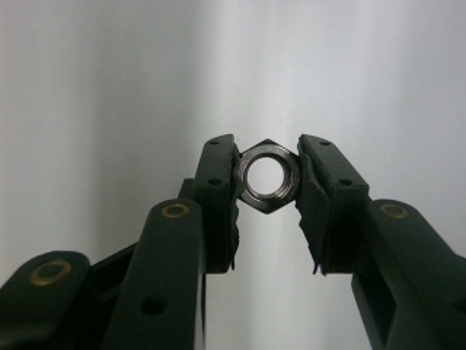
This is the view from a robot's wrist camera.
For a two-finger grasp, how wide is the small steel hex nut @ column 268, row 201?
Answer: It's about 1.9 cm across.
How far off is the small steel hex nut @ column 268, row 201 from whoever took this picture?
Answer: About 9.6 cm.
